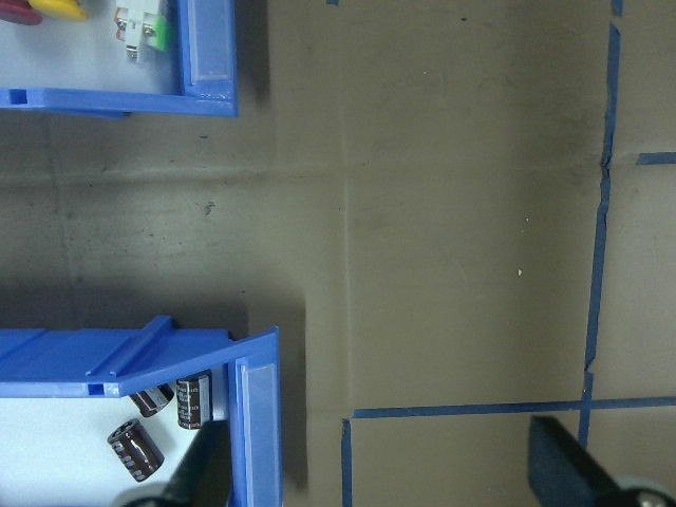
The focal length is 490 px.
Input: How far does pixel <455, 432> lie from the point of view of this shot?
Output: 47.9 centimeters
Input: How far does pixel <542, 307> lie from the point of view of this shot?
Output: 45.3 centimeters
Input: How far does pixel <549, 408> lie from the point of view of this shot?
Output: 47.7 centimeters
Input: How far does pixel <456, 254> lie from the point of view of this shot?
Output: 44.0 centimeters
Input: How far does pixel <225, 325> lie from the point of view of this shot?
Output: 45.1 centimeters
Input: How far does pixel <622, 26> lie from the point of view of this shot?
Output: 40.2 centimeters
